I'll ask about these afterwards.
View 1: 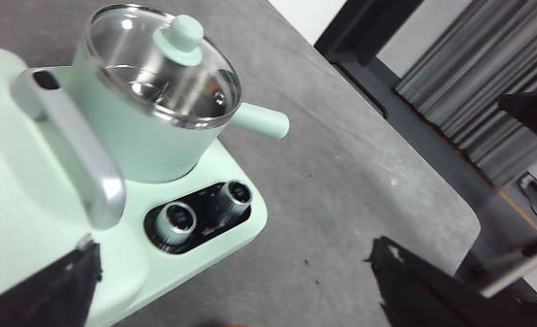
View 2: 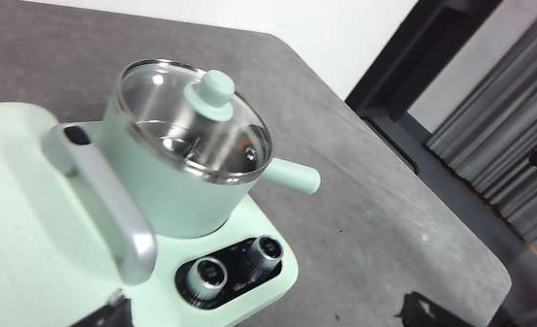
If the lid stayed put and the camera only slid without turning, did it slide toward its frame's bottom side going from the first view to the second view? No
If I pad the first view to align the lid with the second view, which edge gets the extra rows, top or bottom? Top
